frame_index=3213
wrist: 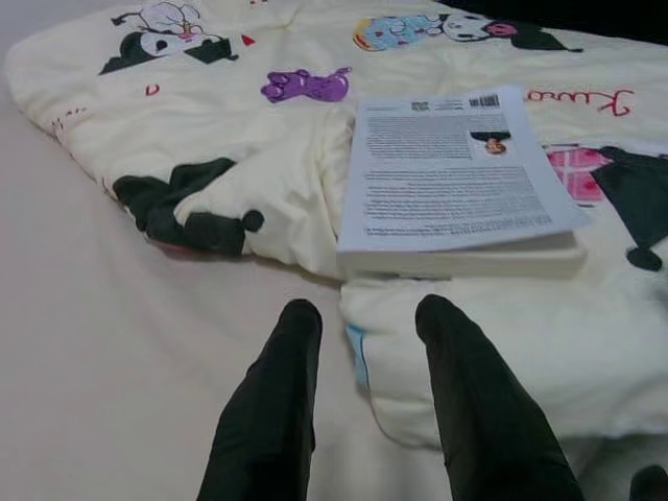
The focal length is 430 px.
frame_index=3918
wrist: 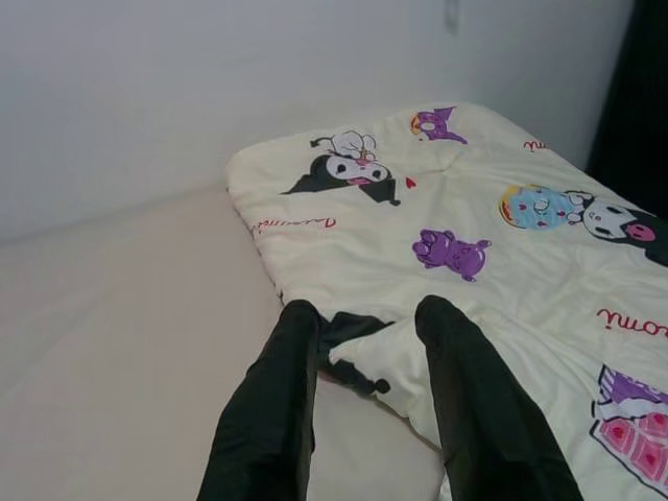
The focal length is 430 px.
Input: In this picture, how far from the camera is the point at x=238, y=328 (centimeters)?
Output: 59.8
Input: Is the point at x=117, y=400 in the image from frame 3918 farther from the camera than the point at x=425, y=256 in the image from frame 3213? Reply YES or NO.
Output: YES.
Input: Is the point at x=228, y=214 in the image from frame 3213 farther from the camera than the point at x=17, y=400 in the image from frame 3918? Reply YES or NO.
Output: NO.
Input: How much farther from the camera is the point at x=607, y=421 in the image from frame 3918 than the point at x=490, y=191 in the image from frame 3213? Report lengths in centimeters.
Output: 8.9
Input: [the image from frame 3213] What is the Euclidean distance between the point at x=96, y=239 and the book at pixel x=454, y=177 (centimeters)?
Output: 34.6
